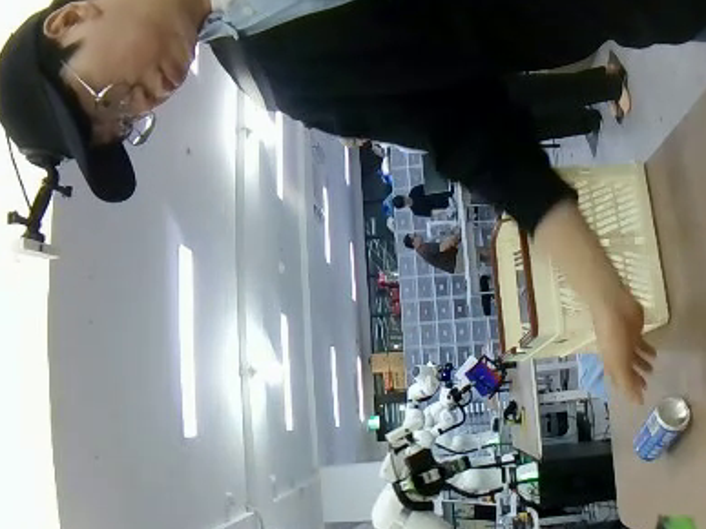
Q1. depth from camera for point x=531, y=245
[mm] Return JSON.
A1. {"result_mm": 877}

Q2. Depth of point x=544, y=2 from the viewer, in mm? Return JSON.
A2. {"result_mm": 669}

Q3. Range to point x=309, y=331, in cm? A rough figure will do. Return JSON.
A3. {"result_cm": 569}

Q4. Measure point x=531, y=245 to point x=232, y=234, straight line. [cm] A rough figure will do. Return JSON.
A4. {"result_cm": 353}

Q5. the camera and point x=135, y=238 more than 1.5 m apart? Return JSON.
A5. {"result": true}

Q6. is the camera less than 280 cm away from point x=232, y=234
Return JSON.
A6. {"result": false}

